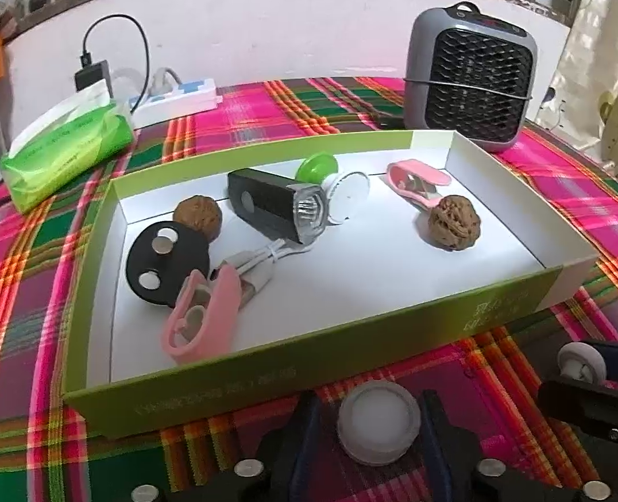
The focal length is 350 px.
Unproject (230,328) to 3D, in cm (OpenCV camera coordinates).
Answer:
(-3.2, 3.0, 13.6)

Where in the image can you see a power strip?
(180, 98)

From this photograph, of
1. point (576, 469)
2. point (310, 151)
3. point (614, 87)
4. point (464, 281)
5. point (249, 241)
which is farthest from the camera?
point (614, 87)

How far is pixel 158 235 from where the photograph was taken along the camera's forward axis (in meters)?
0.164

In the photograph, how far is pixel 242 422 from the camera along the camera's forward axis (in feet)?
0.386

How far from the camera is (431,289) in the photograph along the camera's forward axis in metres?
0.164

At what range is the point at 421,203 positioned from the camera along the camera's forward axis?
21.3 cm

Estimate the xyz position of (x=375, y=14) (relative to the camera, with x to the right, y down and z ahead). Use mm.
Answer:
(85, -385, 470)

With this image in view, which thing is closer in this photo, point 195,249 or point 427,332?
point 427,332

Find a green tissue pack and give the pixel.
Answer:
(65, 150)

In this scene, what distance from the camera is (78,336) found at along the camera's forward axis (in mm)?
110

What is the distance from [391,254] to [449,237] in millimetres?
33

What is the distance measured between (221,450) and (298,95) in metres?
0.413

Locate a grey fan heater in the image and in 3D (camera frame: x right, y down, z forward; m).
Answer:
(470, 75), at (0.125, -0.153, 0.249)

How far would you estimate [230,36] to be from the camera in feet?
1.498

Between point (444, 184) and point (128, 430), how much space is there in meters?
0.203

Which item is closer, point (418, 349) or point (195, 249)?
point (418, 349)

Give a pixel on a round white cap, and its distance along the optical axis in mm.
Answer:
[379,424], 101 mm

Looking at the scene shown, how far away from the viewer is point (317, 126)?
32.9 cm

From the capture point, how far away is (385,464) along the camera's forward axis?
0.336 ft

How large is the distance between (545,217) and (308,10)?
0.473 meters
